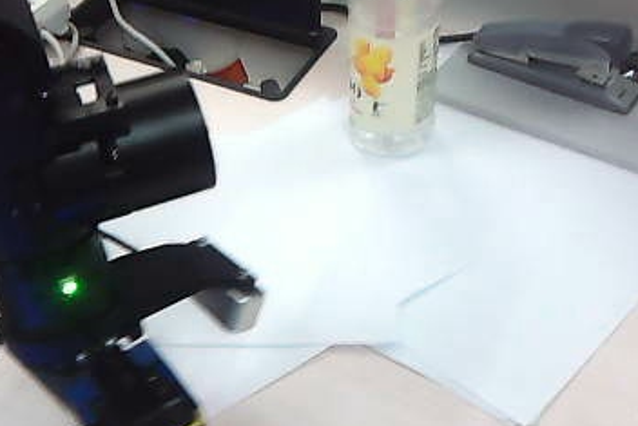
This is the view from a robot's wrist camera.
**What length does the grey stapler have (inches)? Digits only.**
4.6

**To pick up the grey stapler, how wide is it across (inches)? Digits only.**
2.1

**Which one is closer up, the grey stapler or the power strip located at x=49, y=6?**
grey stapler

